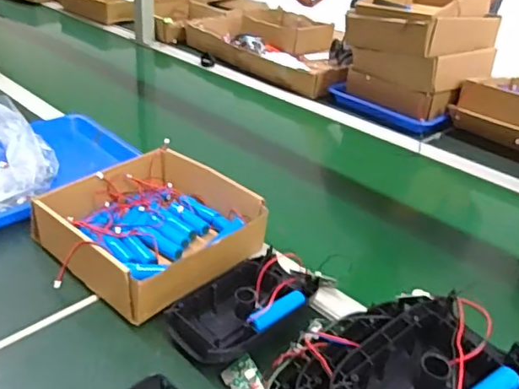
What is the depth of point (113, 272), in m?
0.640
